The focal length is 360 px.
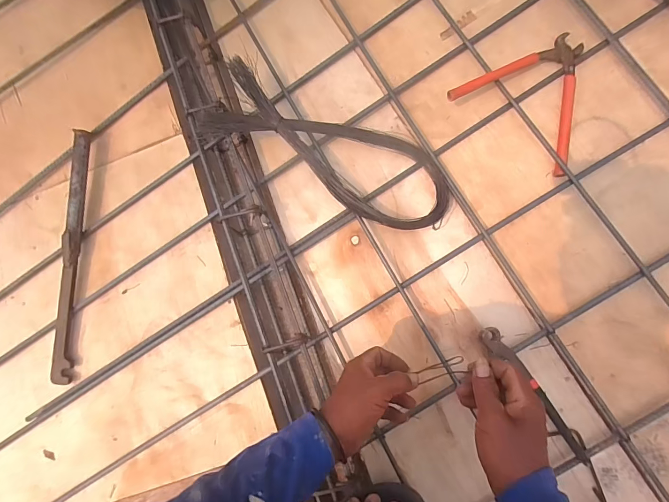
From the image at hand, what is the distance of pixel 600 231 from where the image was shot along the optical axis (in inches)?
21.18

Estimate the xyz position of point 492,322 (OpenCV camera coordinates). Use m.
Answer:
(0.242, 0.109, 0.548)

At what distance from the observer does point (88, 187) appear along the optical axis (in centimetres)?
61.6

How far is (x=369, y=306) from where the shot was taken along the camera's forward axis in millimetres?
570

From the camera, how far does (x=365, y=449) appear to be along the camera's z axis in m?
0.543

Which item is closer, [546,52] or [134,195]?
[546,52]

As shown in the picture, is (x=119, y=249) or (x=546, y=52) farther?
(x=119, y=249)

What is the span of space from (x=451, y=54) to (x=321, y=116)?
0.770 feet

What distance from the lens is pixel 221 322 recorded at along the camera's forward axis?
0.584m

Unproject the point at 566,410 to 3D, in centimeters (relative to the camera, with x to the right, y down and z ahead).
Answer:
(34.0, 23.3, 52.2)

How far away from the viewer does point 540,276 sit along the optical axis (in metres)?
0.544

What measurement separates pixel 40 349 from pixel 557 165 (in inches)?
35.12

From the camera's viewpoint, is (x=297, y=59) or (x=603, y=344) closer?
(x=603, y=344)

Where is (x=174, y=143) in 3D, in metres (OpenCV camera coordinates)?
(-0.280, -0.189, 0.626)

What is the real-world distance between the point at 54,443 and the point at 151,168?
491 mm

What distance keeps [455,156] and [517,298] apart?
0.793 feet

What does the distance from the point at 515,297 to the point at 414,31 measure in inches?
18.33

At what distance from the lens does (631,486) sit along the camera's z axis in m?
0.498

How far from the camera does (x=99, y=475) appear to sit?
1.915ft

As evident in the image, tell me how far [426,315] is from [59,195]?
68.3 cm

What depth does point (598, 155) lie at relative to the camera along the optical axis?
544 mm
